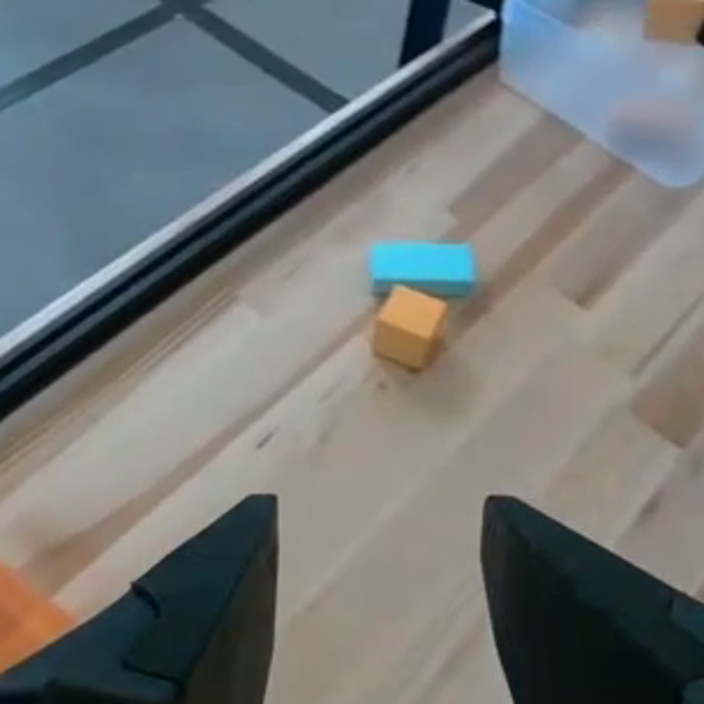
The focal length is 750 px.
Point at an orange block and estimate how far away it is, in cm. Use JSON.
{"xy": [414, 315], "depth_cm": 41.0}
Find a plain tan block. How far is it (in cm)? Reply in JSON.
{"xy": [684, 15], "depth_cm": 47.7}
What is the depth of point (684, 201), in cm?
50.9
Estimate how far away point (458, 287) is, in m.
0.447
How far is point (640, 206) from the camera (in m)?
0.504
